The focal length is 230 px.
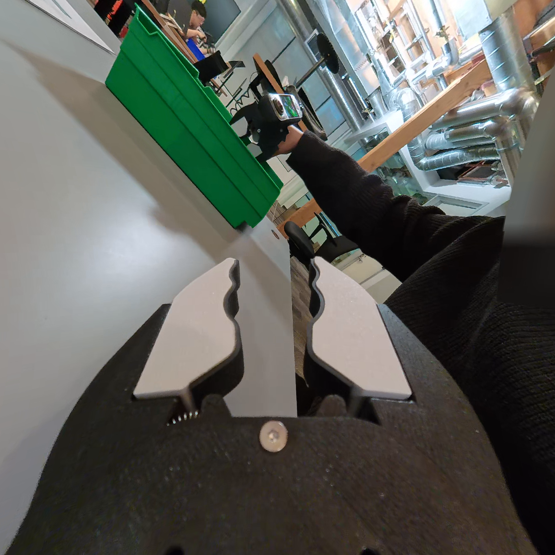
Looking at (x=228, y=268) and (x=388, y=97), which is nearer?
(x=228, y=268)

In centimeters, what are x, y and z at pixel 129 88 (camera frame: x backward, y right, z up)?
(-32.5, -20.7, 26.4)

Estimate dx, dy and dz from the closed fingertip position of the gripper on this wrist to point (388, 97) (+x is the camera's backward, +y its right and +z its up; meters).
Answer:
(-3.731, 1.846, 2.985)

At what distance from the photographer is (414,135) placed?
2.528 metres

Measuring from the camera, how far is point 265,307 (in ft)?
1.042

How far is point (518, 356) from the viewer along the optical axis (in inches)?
9.45

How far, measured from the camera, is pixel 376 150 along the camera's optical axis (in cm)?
261.7

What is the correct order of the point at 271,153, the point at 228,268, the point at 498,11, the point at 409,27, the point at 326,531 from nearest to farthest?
the point at 326,531, the point at 228,268, the point at 271,153, the point at 498,11, the point at 409,27

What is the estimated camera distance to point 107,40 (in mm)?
458

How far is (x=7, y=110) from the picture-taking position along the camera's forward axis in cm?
16.8

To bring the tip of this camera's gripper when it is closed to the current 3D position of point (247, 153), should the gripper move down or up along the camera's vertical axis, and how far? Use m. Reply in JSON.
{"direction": "up", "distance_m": 0.174}

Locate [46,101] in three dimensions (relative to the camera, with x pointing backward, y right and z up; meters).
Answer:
(-0.208, -0.207, 0.158)

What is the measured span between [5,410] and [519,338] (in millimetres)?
395

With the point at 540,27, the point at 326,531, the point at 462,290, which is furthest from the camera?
the point at 540,27

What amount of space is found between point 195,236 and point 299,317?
239.9cm

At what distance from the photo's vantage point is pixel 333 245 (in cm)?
212.0

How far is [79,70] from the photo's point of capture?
0.294 m

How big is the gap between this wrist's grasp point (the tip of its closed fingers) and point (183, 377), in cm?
9.1

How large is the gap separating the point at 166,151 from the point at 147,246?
23.7 cm

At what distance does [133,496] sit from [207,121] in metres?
0.397

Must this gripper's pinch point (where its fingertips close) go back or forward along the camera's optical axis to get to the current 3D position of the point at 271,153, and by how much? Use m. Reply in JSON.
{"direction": "forward", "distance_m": 0.317}

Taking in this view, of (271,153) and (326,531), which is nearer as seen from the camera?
(326,531)

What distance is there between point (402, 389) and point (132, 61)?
0.462 meters

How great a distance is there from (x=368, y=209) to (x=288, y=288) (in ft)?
0.713

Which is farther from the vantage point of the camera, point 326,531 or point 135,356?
point 135,356

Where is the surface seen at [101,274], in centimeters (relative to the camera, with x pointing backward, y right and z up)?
(-15.1, -11.4, 0.2)

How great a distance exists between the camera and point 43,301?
0.116 metres
